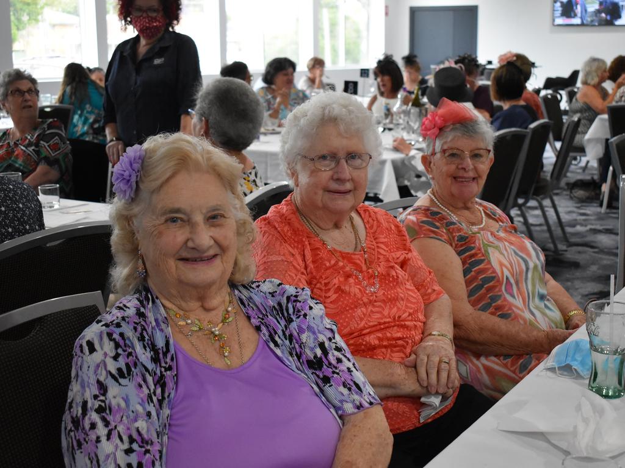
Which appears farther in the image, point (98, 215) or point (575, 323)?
point (98, 215)

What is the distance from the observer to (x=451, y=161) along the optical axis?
2.30 metres

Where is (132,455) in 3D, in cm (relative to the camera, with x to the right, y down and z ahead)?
(-30, 37, 118)

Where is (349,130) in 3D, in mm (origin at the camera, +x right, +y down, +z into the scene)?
(102, -287, 1930)

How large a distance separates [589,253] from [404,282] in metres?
3.79

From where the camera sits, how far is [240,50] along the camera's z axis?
1262 cm

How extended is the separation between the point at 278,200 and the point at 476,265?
28.2 inches

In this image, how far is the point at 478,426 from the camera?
128 cm

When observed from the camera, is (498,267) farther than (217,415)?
Yes

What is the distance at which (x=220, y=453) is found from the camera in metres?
1.28

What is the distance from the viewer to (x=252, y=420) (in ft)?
4.34

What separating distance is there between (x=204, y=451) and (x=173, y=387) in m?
0.13

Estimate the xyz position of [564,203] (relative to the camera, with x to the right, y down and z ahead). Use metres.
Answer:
(2.59, -0.32, 7.18)

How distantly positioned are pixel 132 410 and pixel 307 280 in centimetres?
71

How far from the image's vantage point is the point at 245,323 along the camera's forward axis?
4.88ft

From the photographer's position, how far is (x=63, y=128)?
12.9 feet

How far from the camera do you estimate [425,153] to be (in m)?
2.45

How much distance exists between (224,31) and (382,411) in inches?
436

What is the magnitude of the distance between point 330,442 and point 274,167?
3.58 m

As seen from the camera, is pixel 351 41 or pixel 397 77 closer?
pixel 397 77

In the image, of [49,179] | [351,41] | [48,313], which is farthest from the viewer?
[351,41]

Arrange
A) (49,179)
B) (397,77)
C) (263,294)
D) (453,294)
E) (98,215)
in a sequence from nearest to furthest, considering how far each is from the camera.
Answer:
1. (263,294)
2. (453,294)
3. (98,215)
4. (49,179)
5. (397,77)

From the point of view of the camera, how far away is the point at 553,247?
17.4ft
